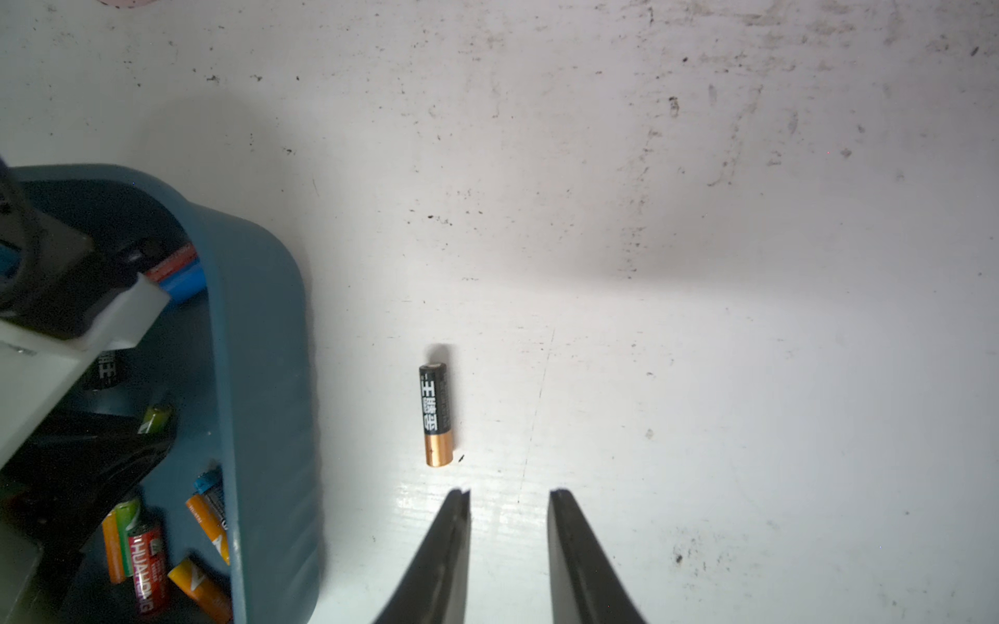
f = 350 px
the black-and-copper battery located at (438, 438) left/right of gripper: left
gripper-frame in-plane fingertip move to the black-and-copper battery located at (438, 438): left 32 millimeters; down 45 millimeters
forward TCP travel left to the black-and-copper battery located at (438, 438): 69 millimeters
